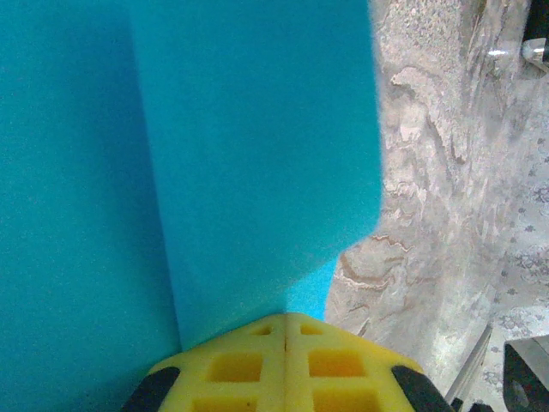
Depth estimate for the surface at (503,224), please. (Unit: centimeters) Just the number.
40.3
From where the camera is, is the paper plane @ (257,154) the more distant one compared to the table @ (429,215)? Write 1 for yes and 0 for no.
0
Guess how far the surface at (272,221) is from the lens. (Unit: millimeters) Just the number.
79
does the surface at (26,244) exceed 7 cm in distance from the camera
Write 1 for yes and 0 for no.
0
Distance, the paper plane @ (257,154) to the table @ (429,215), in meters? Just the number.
0.135
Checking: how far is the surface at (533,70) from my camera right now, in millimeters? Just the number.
306
